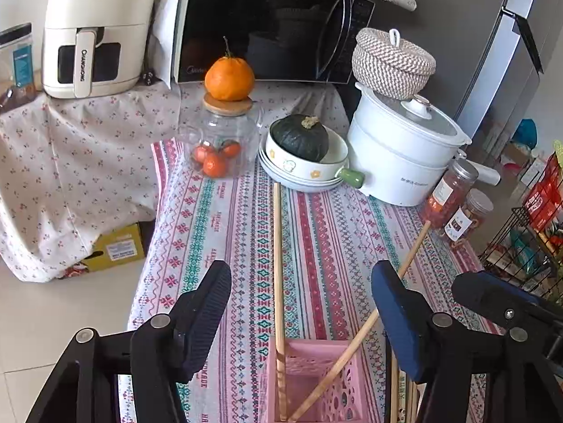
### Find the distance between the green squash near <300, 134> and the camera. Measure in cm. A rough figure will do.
46

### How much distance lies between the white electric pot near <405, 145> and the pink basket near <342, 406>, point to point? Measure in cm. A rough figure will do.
40

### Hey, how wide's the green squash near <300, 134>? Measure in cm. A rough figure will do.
10

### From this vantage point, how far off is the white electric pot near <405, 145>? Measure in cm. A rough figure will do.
45

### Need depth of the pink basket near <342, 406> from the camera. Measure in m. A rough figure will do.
0.19

